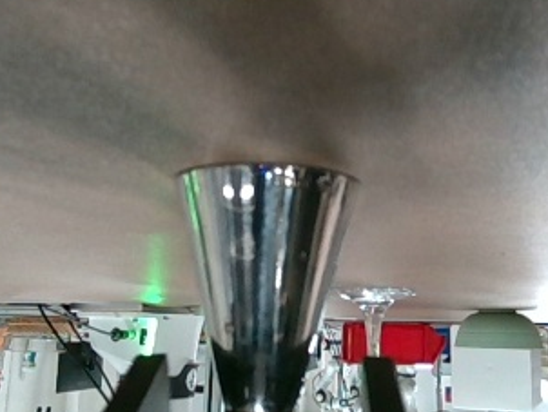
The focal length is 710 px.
The silver double-cone metal jigger at (264, 258) and the spot at pixel (146, 227): distance in centimeters? -> Just about 9.8 centimeters.
Which object, the silver double-cone metal jigger at (264, 258) or the spot at pixel (146, 227), has more distance to the camera? -> The spot at pixel (146, 227).
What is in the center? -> A silver metal jigger
Who is nearer to the camera, the spot at pixel (505, 235) or the spot at pixel (323, 296)? -> The spot at pixel (323, 296), I think.
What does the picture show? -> An upside-down view of a shiny metal jigger on a grey-brown tabletop, with a stemmed glass, a green bowl-shaped object and a red object in the background.
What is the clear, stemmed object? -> Glass
